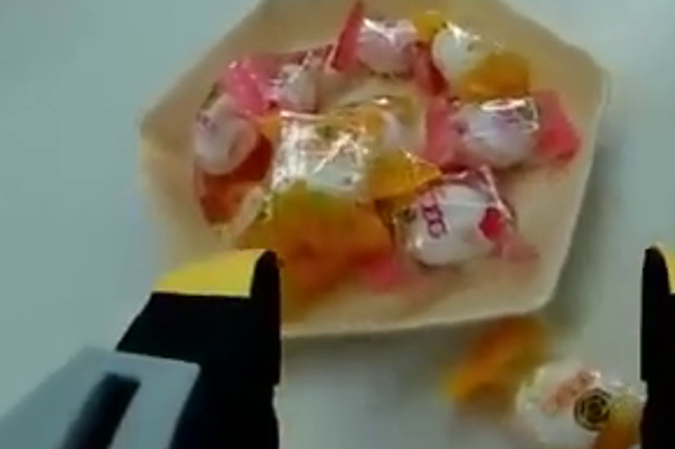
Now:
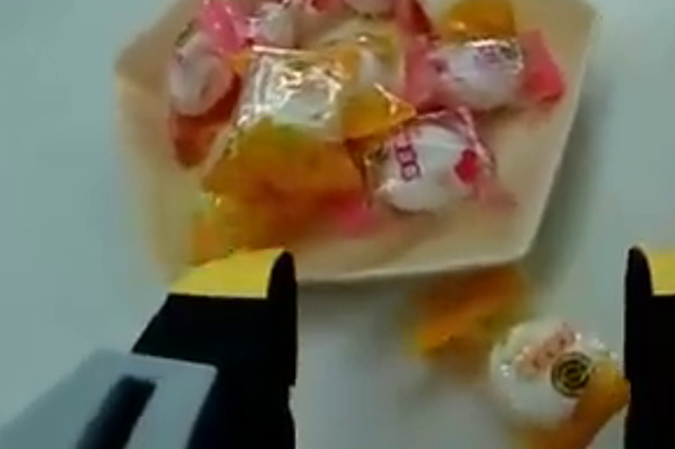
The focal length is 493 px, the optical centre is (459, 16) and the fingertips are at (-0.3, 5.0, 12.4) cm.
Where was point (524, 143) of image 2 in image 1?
[543, 197]
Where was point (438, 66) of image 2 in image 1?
[459, 128]
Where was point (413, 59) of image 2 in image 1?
[433, 119]
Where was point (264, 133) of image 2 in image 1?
[298, 197]
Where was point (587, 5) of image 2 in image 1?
[597, 64]
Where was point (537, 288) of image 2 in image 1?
[559, 332]
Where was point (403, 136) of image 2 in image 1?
[429, 196]
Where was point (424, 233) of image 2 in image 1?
[451, 287]
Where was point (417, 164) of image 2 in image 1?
[443, 222]
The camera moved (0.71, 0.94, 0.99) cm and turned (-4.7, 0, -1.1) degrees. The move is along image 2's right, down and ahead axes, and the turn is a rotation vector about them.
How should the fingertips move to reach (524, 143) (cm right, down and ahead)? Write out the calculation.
In image 1: (543, 197)
Lens distortion: too large to triangulate
Depth by eye ≈ 17.8 cm
Right of the camera = (x - centre x) × depth / focal length = (524 - 459) × 17.8 / 493 = 2.3 cm
Down from the camera = (y - centre y) × depth / focal length = (143 - 16) × 17.8 / 493 = 4.6 cm
Offset = (right, down, depth) - fingertips = (2.3, 4.6, 17.8) - (-0.3, 5.0, 12.4) = (2.6, -0.4, 5.4) cm
Would closing now pinch that exact spot? no
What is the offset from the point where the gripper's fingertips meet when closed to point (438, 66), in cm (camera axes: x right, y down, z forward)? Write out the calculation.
In image 1: (459, 128)
Lens distortion: too large to triangulate
Depth by eye ≈ 18.9 cm
Right of the camera = (x - centre x) × depth / focal length = (438 - 459) × 18.9 / 493 = -0.8 cm
Down from the camera = (y - centre y) × depth / focal length = (66 - 16) × 18.9 / 493 = 1.9 cm
Offset = (right, down, depth) - fingertips = (-0.8, 1.9, 18.9) - (-0.3, 5.0, 12.4) = (-0.5, -3.1, 6.5) cm
Would closing now pinch that exact spot? no
